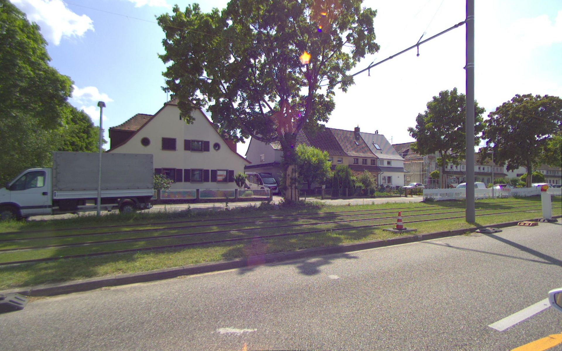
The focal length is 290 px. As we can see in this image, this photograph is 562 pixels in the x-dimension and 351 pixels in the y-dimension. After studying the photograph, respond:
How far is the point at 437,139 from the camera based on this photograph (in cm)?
2474

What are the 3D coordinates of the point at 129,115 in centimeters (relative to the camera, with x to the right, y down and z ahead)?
(-1519, -589, 2852)

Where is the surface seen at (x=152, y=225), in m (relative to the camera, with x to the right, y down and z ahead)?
(-4.60, 1.62, 10.11)

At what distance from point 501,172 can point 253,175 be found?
212 ft

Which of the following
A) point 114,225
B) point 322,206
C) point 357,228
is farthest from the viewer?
point 322,206

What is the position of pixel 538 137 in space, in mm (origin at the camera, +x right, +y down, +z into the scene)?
(31905, -4787, 35997)

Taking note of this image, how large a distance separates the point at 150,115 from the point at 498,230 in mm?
26338

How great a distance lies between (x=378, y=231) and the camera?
27.2 ft

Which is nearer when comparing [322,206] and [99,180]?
[99,180]

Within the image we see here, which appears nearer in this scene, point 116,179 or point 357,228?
point 357,228

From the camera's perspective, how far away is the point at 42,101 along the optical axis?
11.5 meters

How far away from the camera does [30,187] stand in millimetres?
11407

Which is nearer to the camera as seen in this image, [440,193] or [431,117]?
[440,193]

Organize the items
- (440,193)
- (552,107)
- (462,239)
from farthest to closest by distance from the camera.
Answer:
(552,107) > (440,193) > (462,239)

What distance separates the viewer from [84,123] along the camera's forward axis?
38218 mm

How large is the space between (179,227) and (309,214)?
5.62 metres

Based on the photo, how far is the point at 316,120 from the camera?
899 inches

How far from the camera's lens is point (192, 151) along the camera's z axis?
2818 cm

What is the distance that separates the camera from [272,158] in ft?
123

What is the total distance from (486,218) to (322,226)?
255 inches

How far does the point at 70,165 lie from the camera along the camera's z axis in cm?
1203

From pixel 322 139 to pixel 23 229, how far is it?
39.0 metres

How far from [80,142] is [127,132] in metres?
14.8
